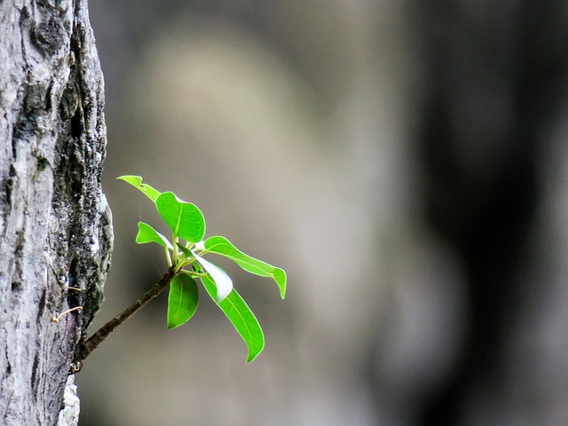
Q1. Would the branch be more than 30 cm from the camera in this shot? (yes/no)
A1. Yes

Q2. What's the distance between the plant sprout at pixel (191, 271) and the branch at pixel (124, 315)?
A2. 5.7 cm

Q3. Please report the distance between the lens and the green leaf at pixel (240, 318).
A3. 58.3 cm

Q4. What distance separates the surface at (47, 323) from the green leaf at pixel (240, 318)?
A4. 13.6 cm

Q5. Is distance camera to the plant sprout smaller than 110 cm? (yes/no)
A5. Yes

Q6. Depth to the surface at (38, 23), please.
A6. 47.2 cm

